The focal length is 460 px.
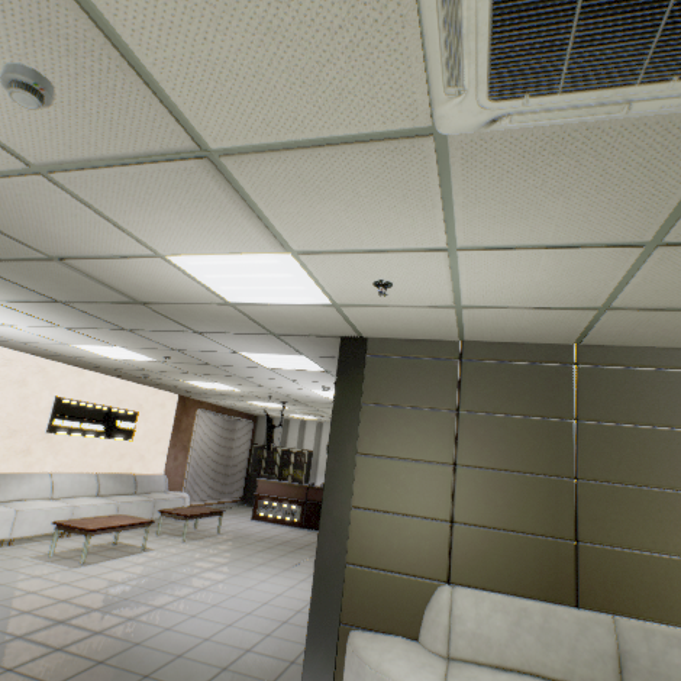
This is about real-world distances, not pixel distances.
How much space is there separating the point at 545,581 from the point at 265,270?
339 centimetres

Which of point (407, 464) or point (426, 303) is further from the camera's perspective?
point (407, 464)

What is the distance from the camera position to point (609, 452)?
156 inches

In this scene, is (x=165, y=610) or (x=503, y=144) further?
(x=165, y=610)

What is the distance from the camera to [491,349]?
14.6ft

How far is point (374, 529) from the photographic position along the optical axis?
4.30m

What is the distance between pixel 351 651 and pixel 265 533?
27.8 ft

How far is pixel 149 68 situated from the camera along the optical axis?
64.2 inches

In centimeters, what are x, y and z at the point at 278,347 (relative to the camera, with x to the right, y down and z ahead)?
(-76, 9, 570)

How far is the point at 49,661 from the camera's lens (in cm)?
404

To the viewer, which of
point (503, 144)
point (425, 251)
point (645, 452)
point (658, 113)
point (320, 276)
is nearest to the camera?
point (658, 113)

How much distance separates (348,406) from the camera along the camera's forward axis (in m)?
4.65

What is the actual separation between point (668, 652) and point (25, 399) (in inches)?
392

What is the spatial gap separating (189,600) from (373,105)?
6479 mm

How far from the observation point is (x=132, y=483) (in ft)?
36.5

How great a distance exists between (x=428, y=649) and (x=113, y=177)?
4070 millimetres

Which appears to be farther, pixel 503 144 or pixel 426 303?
pixel 426 303

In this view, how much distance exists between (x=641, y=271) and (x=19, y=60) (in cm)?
314

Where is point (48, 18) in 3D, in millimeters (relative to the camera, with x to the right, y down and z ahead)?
(-927, -1021, 1470)

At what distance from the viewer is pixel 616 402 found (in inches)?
160

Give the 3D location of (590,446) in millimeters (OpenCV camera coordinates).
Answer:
(2146, 920, 4014)

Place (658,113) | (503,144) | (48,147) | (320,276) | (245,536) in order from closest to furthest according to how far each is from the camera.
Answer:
(658,113) → (503,144) → (48,147) → (320,276) → (245,536)

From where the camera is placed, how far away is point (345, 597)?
4205mm
